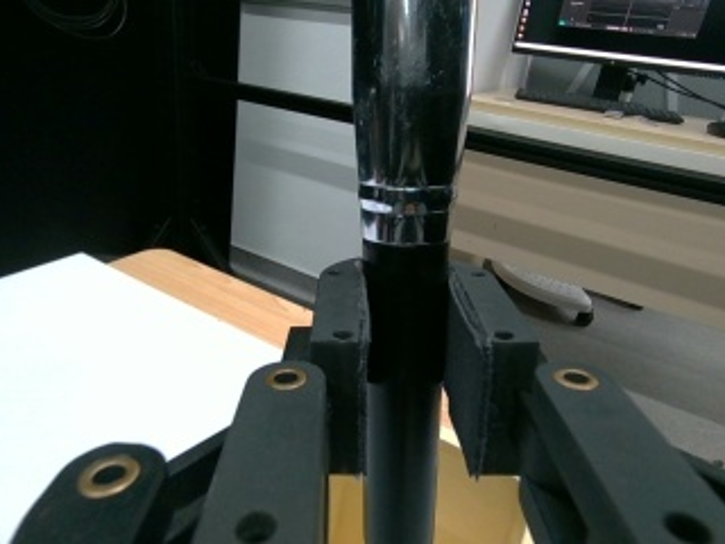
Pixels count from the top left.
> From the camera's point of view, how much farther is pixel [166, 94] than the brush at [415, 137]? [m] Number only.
1.276
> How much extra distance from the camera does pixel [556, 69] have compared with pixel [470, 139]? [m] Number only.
0.764
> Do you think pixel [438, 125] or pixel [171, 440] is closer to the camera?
pixel [438, 125]
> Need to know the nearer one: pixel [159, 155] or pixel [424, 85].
pixel [424, 85]
